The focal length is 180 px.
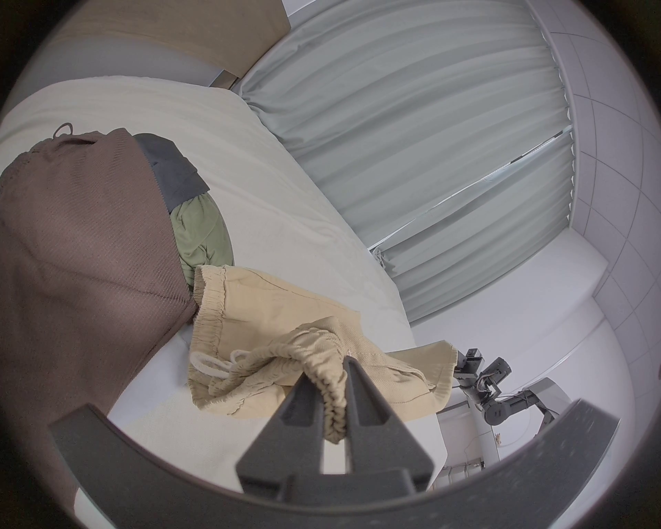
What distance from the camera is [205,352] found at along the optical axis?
0.140 m

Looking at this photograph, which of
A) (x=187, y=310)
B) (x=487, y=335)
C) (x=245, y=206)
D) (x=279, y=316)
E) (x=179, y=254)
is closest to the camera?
(x=187, y=310)

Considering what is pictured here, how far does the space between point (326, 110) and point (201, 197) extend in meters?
0.959

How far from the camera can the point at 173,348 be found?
0.123 m

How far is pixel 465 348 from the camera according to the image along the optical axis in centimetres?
159.4

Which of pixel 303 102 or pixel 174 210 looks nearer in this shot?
pixel 174 210

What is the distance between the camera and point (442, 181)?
104.5cm

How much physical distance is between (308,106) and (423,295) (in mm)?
1930

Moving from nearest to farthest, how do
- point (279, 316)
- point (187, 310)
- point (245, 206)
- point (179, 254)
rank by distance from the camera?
1. point (187, 310)
2. point (179, 254)
3. point (279, 316)
4. point (245, 206)

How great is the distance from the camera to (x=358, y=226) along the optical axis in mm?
1312

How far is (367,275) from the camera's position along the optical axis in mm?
963

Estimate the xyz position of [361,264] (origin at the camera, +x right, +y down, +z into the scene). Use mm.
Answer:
(170, -2, 960)

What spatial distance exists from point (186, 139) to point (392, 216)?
1244 millimetres

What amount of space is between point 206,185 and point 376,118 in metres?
1.039

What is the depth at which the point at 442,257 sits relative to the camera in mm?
1488

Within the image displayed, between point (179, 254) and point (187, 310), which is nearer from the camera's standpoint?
point (187, 310)

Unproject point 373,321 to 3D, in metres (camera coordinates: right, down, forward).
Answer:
(0.162, 0.217, 0.651)

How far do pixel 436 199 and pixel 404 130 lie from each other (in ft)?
1.786

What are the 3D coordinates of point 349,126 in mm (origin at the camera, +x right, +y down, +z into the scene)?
(110, -801, 871)

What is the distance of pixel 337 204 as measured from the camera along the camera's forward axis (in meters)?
1.190

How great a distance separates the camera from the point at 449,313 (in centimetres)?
186.4

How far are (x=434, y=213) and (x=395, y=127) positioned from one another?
67.8cm

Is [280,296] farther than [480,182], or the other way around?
[480,182]
